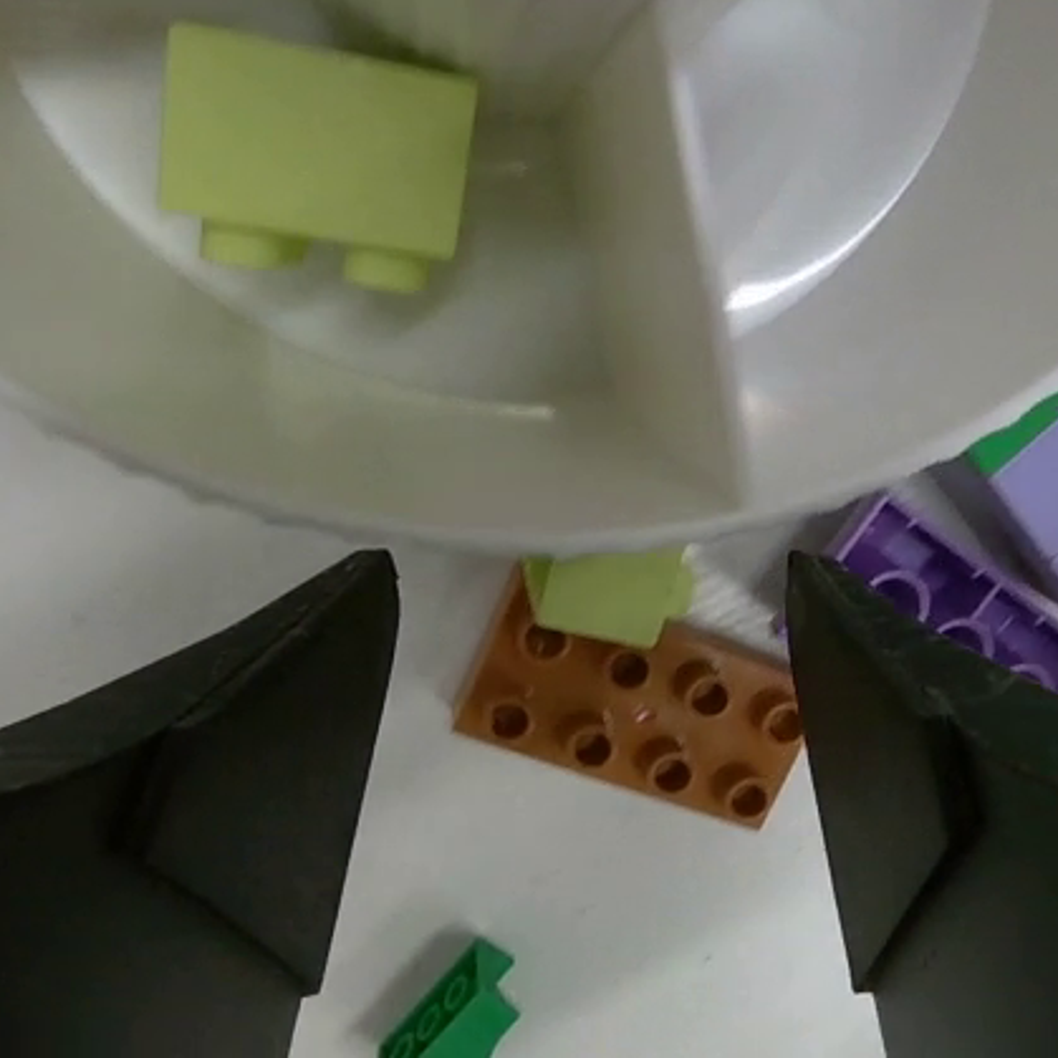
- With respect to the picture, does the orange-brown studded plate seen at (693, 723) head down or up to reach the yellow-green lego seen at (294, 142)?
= up
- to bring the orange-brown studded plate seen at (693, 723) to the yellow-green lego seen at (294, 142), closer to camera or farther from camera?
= closer
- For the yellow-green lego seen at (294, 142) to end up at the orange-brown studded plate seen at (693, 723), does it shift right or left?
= right
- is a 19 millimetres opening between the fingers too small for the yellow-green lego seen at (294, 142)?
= yes
